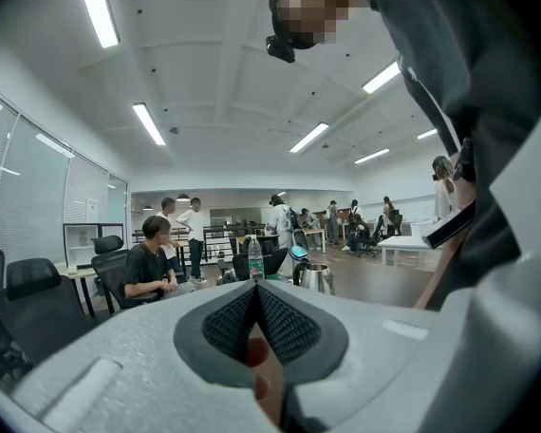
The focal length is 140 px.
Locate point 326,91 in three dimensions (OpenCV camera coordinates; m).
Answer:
(1.231, -2.575, 2.334)

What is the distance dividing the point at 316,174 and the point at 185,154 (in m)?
4.47

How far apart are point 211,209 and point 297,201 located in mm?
3438

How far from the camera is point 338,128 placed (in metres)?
3.38

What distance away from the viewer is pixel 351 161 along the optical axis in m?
5.32

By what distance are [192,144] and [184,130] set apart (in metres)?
0.60

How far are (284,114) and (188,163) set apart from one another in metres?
2.92

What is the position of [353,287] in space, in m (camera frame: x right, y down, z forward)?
(0.506, 0.426, 0.767)

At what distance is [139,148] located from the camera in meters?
2.77

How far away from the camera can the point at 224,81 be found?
196.9cm

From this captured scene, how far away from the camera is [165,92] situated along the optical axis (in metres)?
1.79

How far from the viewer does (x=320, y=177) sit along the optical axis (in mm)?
5196

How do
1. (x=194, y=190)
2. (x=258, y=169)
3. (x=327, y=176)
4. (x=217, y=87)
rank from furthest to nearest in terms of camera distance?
(x=327, y=176) > (x=258, y=169) > (x=194, y=190) > (x=217, y=87)

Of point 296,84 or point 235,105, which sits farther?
point 235,105

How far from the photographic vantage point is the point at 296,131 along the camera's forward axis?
12.120 feet

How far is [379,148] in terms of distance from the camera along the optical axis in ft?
13.80

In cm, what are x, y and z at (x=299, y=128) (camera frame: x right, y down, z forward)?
(83.7, -242.4, 358.7)

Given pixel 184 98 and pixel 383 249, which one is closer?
pixel 383 249

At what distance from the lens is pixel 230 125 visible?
311.4cm

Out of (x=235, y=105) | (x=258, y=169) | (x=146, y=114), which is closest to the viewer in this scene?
(x=146, y=114)

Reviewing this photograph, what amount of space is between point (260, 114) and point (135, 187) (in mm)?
3841

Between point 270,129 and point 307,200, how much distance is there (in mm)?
3206

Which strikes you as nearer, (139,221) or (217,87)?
(217,87)
